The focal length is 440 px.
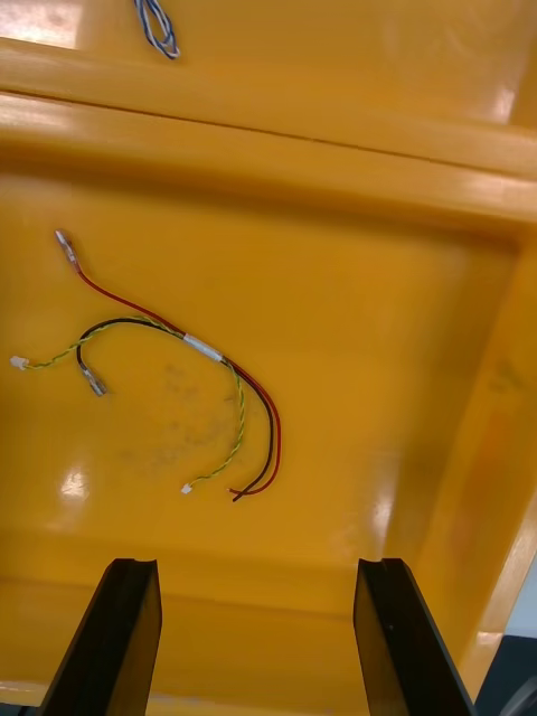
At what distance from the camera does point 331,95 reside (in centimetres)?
20.7

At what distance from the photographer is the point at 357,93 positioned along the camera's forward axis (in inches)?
8.13

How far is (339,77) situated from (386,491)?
9.08 inches

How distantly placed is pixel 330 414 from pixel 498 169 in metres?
0.150

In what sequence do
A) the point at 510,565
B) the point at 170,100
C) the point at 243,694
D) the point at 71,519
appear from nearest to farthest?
the point at 170,100 < the point at 510,565 < the point at 243,694 < the point at 71,519

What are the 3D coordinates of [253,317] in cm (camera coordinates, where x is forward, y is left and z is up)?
(24.0, 0.3, 2.2)

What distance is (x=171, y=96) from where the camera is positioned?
0.151 metres

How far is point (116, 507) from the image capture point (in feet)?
0.914

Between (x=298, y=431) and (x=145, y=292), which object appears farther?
(x=298, y=431)

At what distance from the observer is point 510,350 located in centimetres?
23.1

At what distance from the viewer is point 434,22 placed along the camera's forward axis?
0.649ft

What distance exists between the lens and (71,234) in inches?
8.86

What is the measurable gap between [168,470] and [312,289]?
0.139m

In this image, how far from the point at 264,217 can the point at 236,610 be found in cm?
25.7

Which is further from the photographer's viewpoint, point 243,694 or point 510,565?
point 243,694

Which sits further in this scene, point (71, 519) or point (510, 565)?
point (71, 519)

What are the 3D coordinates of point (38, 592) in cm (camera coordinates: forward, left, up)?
(29.2, 14.7, -15.7)

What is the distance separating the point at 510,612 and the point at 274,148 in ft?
0.817

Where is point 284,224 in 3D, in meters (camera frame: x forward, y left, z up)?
(0.224, -0.013, 0.068)

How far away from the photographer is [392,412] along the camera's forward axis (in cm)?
25.9

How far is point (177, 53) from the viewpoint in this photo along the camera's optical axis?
200 millimetres

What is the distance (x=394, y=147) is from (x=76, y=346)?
0.186 m

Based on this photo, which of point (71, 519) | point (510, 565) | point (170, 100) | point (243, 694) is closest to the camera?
point (170, 100)
